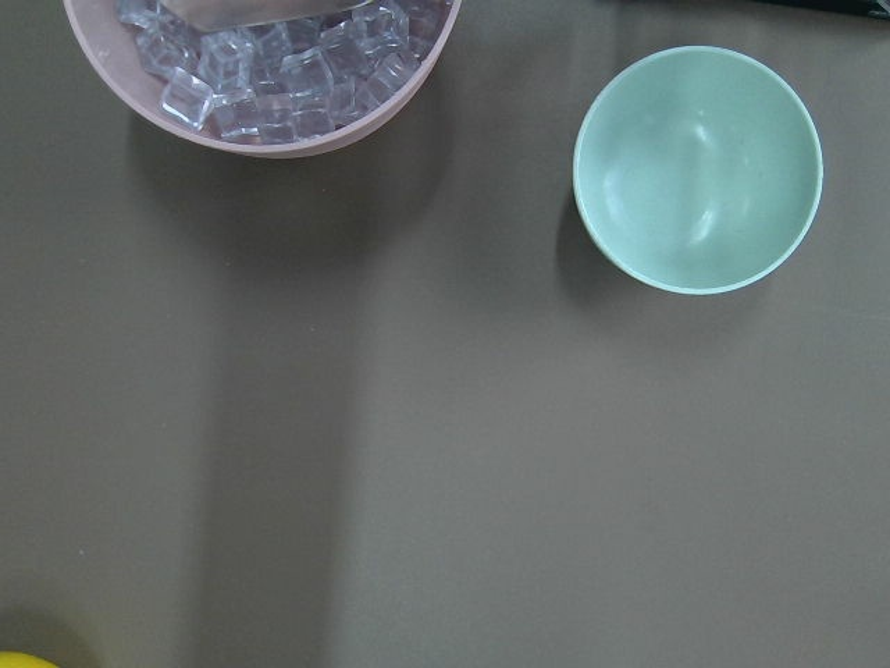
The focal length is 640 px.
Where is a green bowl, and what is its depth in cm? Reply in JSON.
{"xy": [700, 153], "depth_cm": 39.8}
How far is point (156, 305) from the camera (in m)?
0.405
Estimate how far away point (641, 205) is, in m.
0.401
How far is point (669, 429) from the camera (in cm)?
40.6
